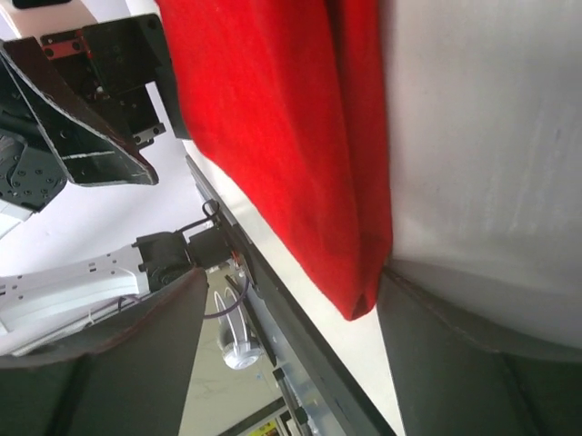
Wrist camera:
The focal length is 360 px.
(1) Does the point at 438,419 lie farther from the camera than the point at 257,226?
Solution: Nope.
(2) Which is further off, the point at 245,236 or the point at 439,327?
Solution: point at 245,236
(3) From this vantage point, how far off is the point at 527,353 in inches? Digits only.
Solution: 2.6
